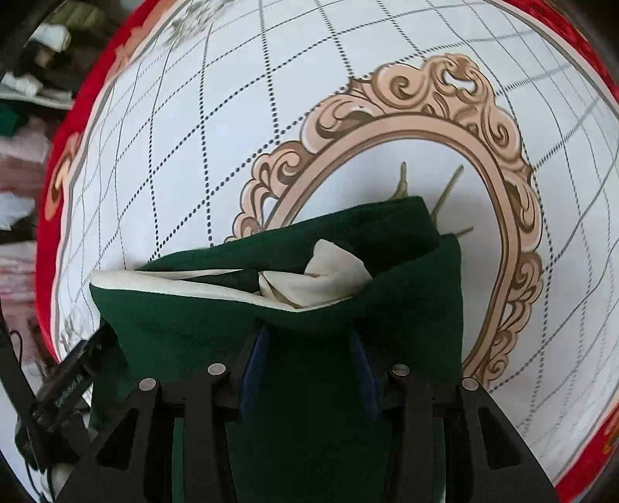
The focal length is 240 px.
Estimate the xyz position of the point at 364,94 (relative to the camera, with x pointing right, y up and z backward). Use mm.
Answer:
(28, 91, -101)

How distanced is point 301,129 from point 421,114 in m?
0.07

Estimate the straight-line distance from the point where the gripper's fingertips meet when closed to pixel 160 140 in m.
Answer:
0.17

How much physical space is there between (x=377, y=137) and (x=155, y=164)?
15.5 cm

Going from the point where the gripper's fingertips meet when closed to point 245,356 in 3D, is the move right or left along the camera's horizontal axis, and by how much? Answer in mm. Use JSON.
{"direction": "left", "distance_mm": 26}

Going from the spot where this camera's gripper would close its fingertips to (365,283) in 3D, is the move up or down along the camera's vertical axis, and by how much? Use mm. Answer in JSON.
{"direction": "up", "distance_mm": 27}

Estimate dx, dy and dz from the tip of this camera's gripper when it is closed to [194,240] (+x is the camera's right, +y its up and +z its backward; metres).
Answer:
(-0.076, 0.050, -0.004)

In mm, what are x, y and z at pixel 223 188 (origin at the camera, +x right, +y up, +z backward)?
(-53, 43, -125)

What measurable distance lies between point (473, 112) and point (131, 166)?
0.823 feet

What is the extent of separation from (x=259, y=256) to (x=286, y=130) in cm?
7.1

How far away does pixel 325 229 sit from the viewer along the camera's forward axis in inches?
4.20

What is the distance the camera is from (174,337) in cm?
12.0

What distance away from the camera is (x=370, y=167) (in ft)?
0.35

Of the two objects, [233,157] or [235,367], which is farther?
[233,157]

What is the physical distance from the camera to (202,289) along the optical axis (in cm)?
11.7

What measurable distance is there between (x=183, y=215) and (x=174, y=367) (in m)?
0.10

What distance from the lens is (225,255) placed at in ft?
0.40

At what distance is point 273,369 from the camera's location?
10.4cm

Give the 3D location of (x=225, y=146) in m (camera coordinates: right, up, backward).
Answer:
(-0.053, 0.069, -0.121)

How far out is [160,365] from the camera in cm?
12.0

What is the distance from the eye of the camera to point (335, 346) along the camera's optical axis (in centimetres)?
10.4

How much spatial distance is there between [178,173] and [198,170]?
0.02 m

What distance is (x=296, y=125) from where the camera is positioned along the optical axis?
0.11 m

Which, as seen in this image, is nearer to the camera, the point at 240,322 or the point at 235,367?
the point at 235,367

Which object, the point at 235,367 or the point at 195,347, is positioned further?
the point at 195,347
